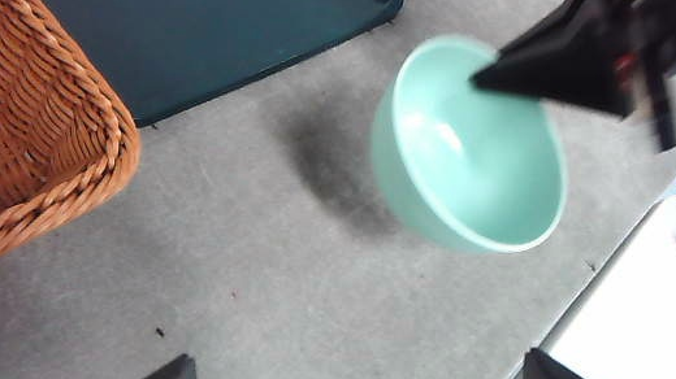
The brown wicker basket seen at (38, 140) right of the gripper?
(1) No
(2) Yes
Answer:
(1) No
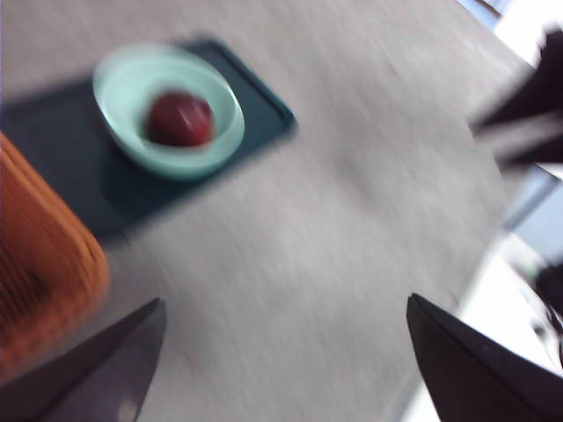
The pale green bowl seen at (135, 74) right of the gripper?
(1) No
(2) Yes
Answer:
(1) No
